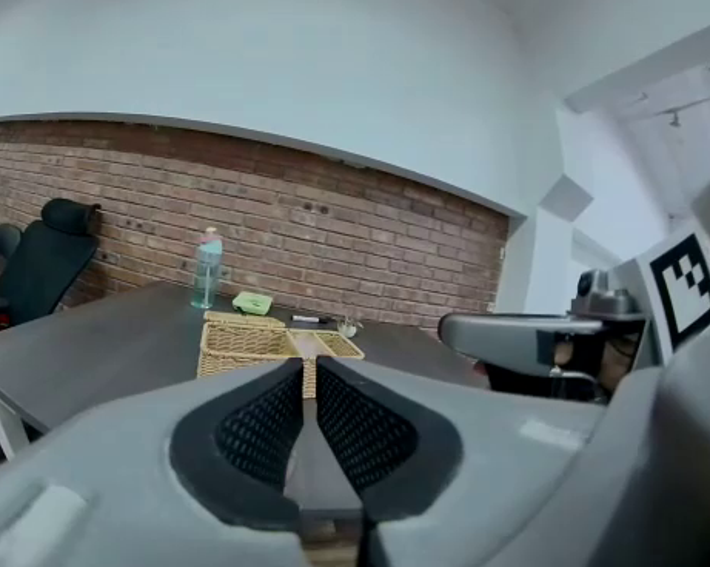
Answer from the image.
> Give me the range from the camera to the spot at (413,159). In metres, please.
0.896 metres.
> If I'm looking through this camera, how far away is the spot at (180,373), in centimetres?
36.0 centimetres.
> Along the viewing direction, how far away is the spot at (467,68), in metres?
0.897 metres.
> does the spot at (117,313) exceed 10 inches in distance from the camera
Yes.
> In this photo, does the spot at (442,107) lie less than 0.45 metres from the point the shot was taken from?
No.
